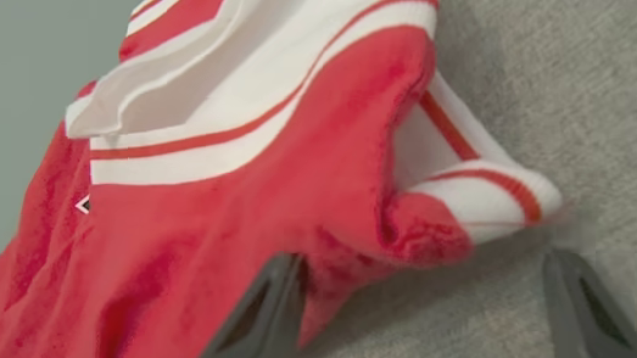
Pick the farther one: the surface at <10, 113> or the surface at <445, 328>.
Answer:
That's the surface at <10, 113>.
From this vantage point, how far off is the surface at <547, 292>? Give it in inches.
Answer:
Estimated at 4 inches.
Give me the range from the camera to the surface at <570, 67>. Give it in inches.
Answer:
That's 4 inches.
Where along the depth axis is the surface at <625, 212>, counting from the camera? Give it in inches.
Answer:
The camera is 4 inches from the surface at <625, 212>.
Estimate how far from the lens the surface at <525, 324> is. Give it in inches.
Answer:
Maybe 4 inches.
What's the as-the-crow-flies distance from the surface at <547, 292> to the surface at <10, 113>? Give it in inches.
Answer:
34 inches
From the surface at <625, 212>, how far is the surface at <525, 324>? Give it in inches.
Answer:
Best guess: 1 inch.
